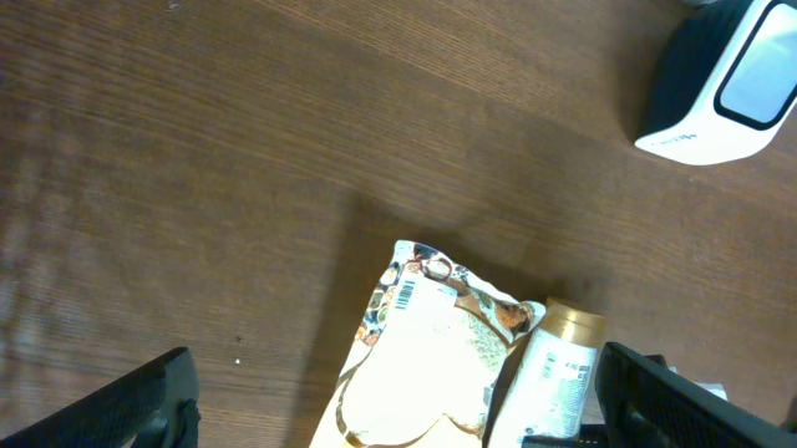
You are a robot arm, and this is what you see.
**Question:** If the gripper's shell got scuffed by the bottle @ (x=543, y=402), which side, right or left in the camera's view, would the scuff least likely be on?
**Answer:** Left

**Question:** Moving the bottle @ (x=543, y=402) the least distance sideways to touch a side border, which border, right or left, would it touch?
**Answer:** Right

